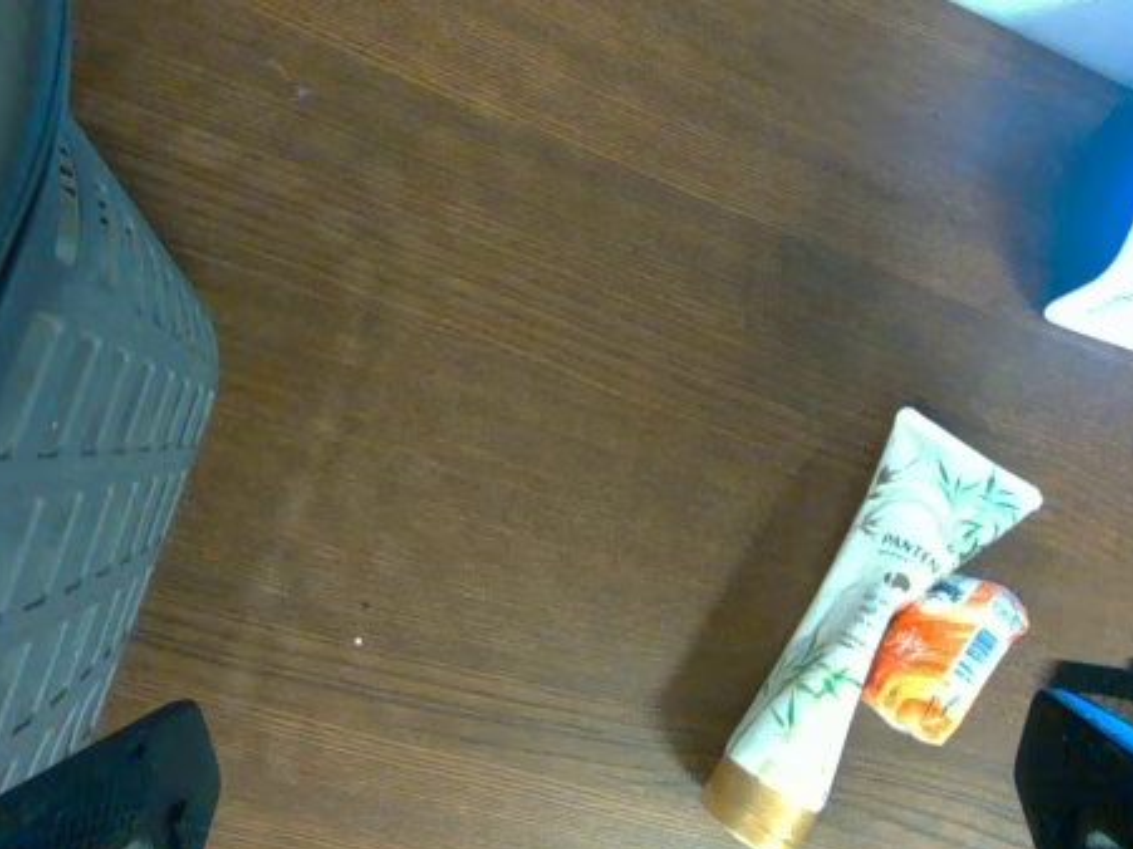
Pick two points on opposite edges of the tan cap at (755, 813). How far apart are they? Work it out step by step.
Actual size ≈ 4.7 cm
Edges: (706, 782), (799, 841)
Size in the image = √((799 − 706)² + (841 − 782)²) = 110 px
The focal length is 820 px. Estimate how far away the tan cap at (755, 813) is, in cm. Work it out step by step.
Distance from the camera = focal length × actual size ÷ size in the image = 820 × 4.7 ÷ 110 = 35.0 cm
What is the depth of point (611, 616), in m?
0.384
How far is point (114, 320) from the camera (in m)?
0.178
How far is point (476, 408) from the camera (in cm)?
37.2
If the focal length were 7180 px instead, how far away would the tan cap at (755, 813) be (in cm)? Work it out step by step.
Distance from the camera = focal length × actual size ÷ size in the image = 7180 × 4.7 ÷ 110 = 306.8 cm
